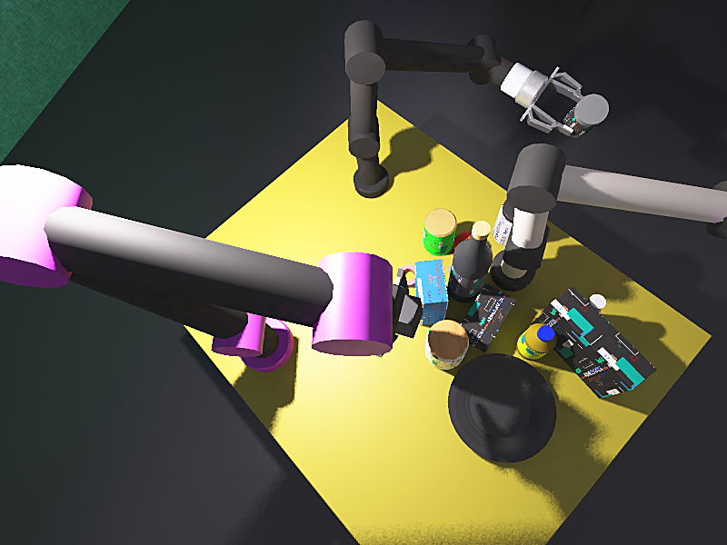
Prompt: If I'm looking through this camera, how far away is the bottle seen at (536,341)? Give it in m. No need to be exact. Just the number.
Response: 0.85

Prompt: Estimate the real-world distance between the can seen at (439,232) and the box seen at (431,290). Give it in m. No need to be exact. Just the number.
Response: 0.17

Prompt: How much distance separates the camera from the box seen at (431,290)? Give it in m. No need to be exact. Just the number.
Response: 0.86

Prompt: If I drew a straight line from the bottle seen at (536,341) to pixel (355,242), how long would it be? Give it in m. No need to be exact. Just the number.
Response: 0.49

